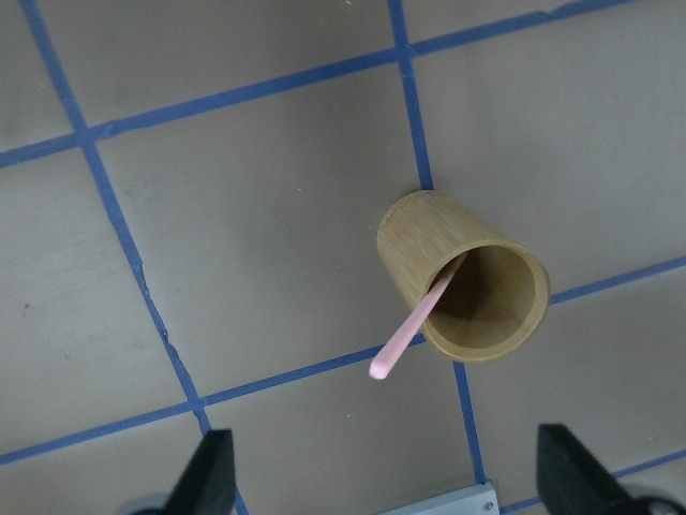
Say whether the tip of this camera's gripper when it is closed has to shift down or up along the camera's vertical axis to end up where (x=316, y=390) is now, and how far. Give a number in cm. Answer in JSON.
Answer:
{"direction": "down", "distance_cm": 6.3}

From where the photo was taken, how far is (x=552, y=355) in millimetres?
475

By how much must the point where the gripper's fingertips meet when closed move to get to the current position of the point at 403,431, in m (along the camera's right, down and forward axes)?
(0.045, 0.111, 0.324)

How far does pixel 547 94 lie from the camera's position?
15.28 inches

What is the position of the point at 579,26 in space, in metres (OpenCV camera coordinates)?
(0.176, -0.174, 0.373)

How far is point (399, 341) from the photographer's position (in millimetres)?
237

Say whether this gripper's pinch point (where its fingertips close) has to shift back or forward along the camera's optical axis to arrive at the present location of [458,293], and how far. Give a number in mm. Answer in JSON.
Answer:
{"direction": "forward", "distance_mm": 223}

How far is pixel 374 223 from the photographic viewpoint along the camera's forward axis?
40.7 centimetres

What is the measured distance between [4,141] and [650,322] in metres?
0.566

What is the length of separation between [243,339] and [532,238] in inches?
10.33

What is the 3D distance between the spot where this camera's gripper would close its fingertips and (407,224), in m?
0.213

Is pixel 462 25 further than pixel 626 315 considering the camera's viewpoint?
No

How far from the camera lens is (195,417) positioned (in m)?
0.449

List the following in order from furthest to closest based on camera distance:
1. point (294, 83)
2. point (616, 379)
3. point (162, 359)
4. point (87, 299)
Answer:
1. point (616, 379)
2. point (162, 359)
3. point (87, 299)
4. point (294, 83)

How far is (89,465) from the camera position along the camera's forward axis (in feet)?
1.484

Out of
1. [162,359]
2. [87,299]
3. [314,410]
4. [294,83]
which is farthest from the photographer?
[314,410]

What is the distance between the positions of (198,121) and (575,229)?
32.1cm

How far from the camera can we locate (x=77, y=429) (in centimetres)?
43.8

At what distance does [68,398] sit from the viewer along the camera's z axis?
0.426m

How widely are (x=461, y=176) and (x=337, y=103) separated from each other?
0.115m

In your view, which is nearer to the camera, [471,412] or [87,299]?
[87,299]

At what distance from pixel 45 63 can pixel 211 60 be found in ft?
0.364

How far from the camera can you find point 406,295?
0.324 metres

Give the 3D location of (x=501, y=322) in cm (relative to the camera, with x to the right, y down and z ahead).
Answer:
(10.4, 4.3, 33.2)

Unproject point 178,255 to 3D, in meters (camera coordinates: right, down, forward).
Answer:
(-0.132, -0.001, 0.395)

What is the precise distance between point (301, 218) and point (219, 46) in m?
0.137

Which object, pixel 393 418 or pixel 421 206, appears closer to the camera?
pixel 421 206
